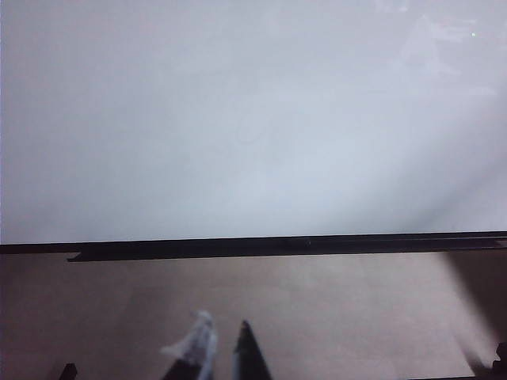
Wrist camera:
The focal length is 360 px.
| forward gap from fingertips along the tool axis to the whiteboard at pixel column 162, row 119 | 36.7 cm. |
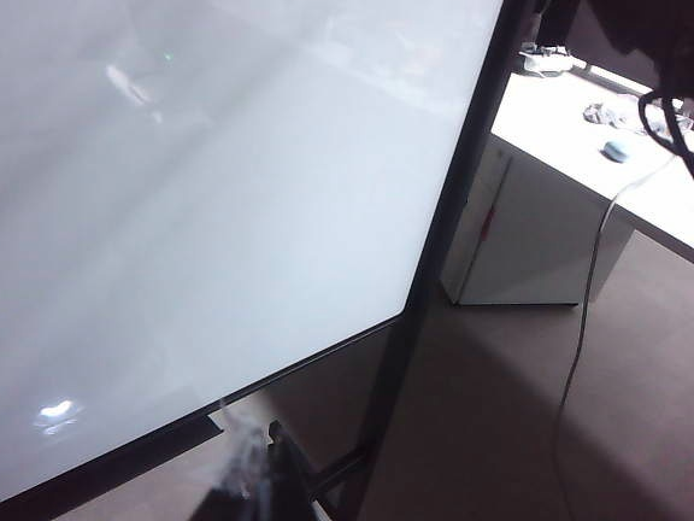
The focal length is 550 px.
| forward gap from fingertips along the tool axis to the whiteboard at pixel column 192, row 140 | 33.0 cm. |
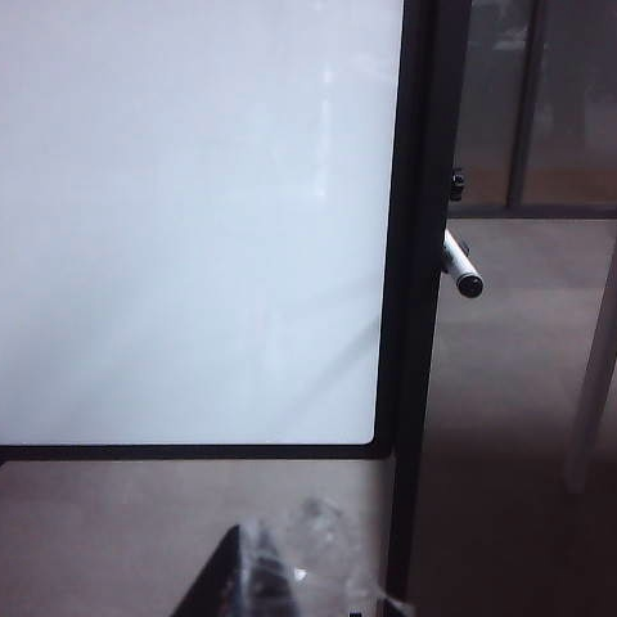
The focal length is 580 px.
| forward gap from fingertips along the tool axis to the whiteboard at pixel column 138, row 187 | 31.7 cm. |
